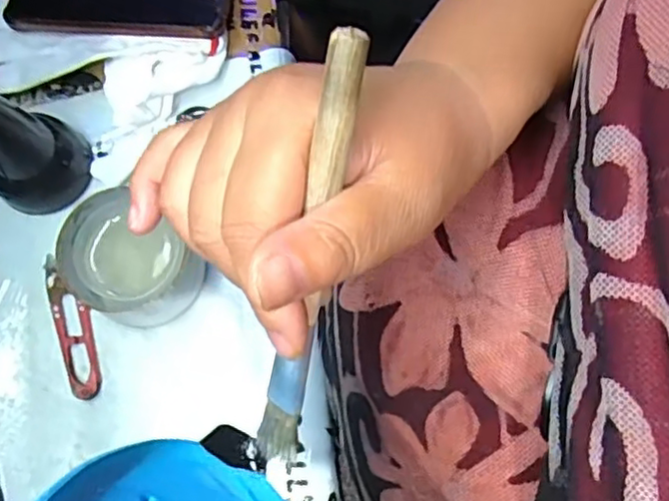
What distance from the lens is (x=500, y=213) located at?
0.266 m

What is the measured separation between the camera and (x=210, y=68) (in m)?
0.483

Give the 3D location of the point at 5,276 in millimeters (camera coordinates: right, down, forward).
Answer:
(-231, 19, 456)

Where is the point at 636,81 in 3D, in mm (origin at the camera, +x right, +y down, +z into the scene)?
(90, -51, 194)

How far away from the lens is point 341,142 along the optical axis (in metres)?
0.181

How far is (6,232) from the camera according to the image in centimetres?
46.4

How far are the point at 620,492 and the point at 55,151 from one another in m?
0.408

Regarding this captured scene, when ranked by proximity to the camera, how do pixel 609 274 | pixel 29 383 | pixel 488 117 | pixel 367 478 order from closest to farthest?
pixel 609 274
pixel 488 117
pixel 367 478
pixel 29 383

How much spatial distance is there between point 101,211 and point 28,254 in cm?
8.7

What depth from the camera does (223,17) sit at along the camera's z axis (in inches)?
19.03

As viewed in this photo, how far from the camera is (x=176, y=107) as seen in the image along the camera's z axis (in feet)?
1.599

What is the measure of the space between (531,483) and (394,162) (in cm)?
13.9

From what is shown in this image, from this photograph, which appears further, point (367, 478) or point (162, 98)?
point (162, 98)

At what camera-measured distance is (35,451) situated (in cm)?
42.4

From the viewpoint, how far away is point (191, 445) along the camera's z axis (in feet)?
0.795

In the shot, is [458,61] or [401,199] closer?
[401,199]

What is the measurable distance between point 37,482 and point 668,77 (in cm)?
42.0

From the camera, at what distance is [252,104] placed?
7.61 inches

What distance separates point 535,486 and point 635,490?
8.4cm

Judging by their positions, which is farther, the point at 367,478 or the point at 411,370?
the point at 367,478

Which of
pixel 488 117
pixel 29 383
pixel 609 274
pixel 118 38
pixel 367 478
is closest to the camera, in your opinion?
pixel 609 274

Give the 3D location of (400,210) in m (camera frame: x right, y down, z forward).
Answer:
(0.020, -0.012, 0.192)
